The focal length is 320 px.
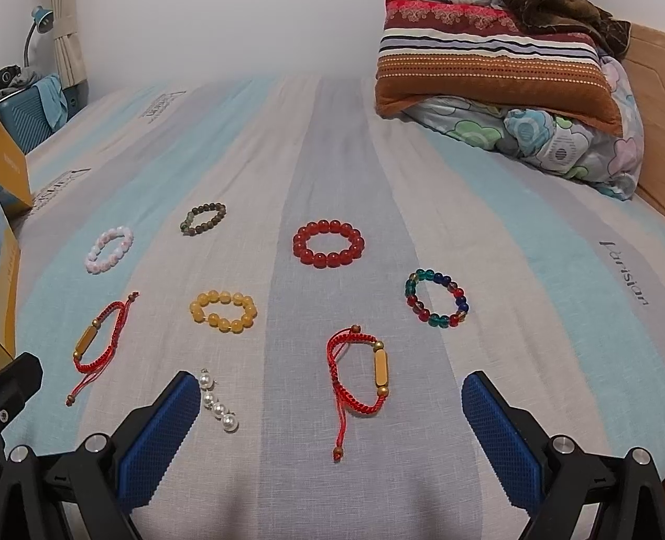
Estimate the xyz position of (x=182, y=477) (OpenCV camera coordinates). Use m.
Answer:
(-0.096, 0.130, 0.157)

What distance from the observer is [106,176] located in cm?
49.3

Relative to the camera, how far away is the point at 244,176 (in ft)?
1.56

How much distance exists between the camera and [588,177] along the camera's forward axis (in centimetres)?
59.6

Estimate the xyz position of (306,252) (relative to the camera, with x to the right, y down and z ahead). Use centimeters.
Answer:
(-2.6, -1.7, 31.9)

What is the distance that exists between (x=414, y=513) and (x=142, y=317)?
0.862ft

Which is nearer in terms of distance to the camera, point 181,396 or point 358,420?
point 181,396

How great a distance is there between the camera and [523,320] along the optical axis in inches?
10.61

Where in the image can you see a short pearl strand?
(218,408)

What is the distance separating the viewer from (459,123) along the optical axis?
724 mm

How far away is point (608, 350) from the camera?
9.26 inches

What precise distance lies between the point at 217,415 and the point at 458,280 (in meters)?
0.25

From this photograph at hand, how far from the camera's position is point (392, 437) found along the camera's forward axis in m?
0.19

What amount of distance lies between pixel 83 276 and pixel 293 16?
112.5 centimetres

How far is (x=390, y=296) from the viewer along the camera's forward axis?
0.29 m

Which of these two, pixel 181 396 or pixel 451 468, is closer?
pixel 181 396

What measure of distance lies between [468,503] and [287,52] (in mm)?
1297

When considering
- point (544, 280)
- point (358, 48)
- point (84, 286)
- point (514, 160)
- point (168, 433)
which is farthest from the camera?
point (358, 48)
